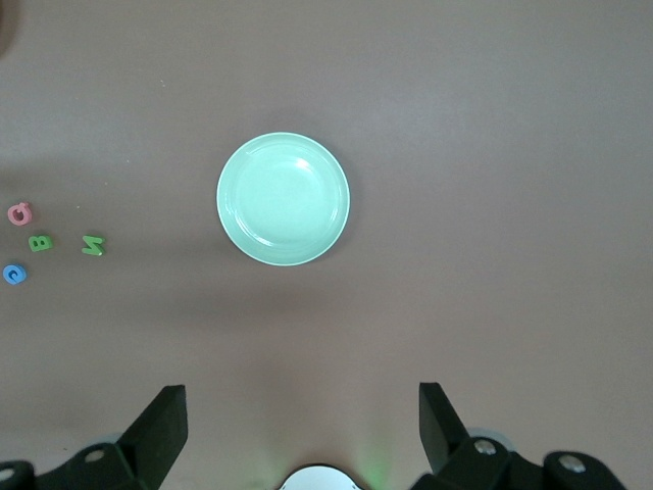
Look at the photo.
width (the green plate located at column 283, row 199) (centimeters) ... 19.9
